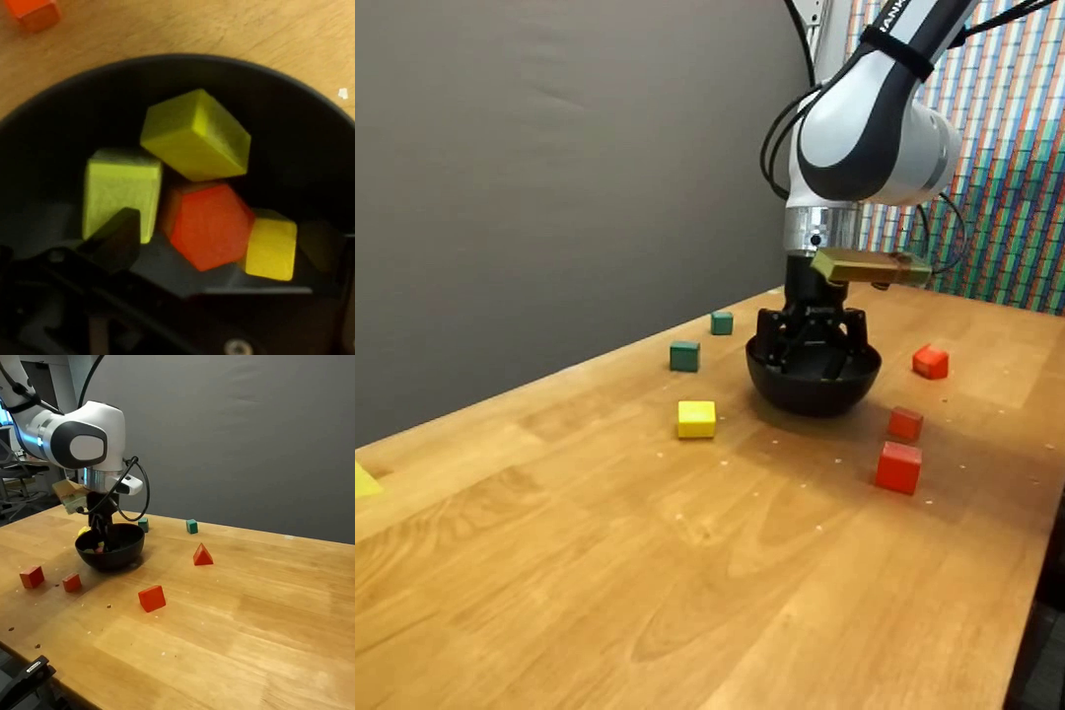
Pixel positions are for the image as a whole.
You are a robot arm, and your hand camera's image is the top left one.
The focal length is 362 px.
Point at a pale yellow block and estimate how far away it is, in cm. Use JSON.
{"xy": [117, 190], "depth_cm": 14.1}
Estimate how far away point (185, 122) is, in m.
0.124
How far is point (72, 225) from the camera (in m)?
0.168
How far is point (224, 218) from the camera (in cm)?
15.2
